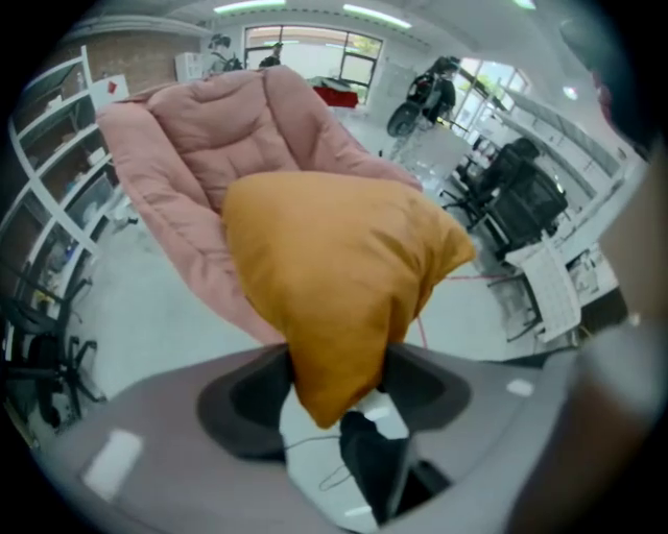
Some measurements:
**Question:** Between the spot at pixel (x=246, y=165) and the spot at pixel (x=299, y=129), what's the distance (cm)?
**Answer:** About 21.4 centimetres.

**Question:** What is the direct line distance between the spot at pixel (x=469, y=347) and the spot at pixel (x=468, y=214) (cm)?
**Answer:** About 148.0 centimetres.

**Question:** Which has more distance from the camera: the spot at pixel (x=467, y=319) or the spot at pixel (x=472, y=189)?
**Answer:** The spot at pixel (x=472, y=189).

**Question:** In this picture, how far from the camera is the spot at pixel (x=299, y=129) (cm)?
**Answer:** About 41.9 centimetres.

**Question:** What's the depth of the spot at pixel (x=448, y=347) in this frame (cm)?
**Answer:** About 79.6 centimetres.

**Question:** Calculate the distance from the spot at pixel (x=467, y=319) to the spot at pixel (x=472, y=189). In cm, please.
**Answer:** About 128.4 centimetres.

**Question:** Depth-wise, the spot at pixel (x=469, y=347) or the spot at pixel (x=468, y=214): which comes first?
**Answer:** The spot at pixel (x=469, y=347).

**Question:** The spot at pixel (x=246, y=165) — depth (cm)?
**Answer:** About 38.4 centimetres.

